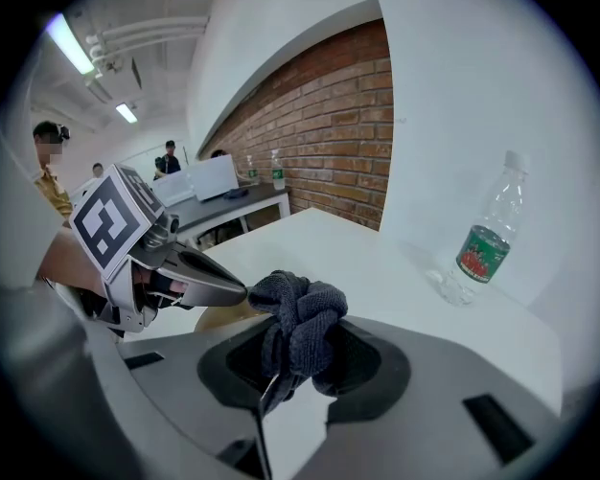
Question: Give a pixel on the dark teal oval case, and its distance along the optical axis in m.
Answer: I don't see any dark teal oval case in this image.

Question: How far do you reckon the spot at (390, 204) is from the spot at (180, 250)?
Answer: Best guess: 0.380 meters.

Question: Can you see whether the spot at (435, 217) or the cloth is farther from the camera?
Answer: The more distant is the spot at (435, 217).

